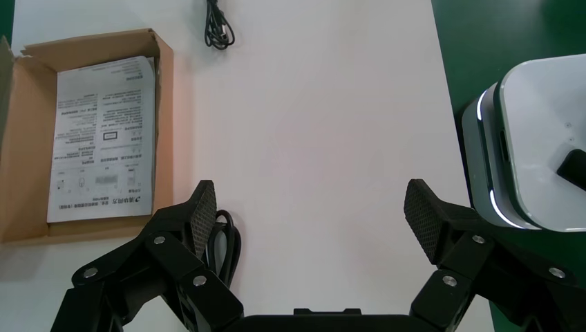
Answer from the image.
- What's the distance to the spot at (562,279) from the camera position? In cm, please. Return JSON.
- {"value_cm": 8.7}
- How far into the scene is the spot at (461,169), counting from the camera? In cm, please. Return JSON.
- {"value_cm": 33.7}
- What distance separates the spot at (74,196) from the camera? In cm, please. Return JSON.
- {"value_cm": 38.2}
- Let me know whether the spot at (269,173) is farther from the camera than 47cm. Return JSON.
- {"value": false}
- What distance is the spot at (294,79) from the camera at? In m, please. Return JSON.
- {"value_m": 0.367}
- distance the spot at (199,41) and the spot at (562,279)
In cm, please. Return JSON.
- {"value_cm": 41.4}
